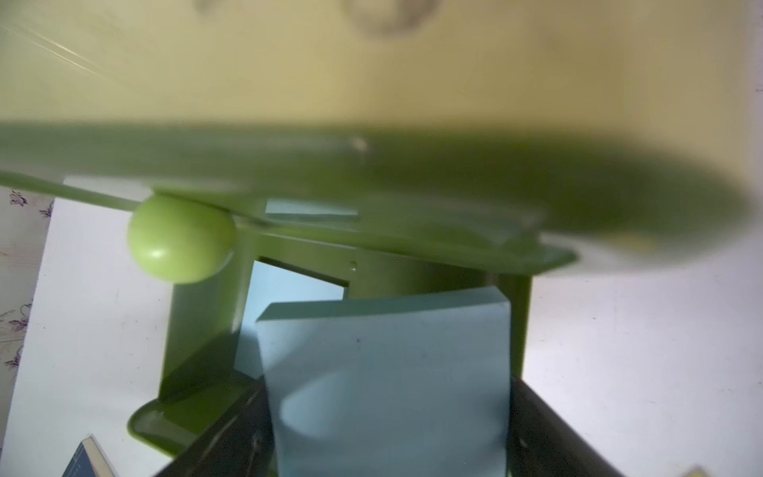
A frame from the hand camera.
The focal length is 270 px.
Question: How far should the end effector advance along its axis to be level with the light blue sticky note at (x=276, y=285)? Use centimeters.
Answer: 9.3 cm

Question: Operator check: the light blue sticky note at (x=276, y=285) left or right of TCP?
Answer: left

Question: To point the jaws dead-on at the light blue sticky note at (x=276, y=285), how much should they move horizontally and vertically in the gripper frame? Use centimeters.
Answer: left 7.7 cm, down 2.6 cm

